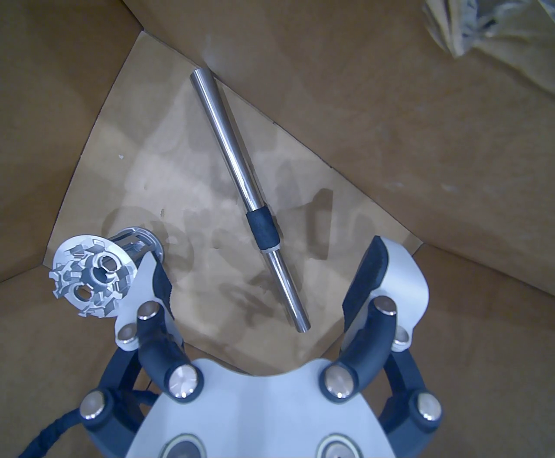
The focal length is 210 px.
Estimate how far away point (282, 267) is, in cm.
18.1
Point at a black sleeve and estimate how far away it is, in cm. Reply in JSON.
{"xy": [262, 230], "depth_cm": 16.5}
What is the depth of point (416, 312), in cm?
7.8
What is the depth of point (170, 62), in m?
0.142
